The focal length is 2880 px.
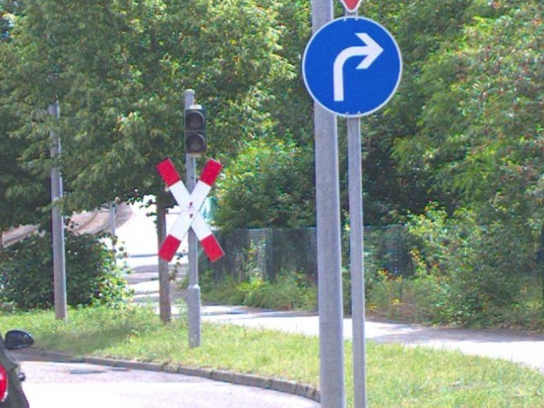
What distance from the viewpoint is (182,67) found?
1535 inches

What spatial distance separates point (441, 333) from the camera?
119ft

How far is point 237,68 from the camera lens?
129 ft

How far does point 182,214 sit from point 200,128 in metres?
1.66

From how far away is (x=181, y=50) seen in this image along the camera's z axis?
39.4 m

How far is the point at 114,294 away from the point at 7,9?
4948 millimetres

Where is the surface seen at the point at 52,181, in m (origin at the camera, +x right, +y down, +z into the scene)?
(-3.61, -0.38, 47.45)

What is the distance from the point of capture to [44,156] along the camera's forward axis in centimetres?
4739

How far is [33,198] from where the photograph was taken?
47.5m

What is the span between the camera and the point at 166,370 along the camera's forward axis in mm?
34674

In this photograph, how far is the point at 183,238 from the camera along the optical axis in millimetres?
39376

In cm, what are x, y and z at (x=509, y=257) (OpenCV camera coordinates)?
(304, 69, 3702)

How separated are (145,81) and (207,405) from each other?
35.8ft

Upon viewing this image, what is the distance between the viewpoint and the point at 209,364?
33734mm

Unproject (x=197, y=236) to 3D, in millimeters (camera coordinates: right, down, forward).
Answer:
(-916, 396, 35269)

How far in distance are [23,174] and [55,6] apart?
8.99 metres
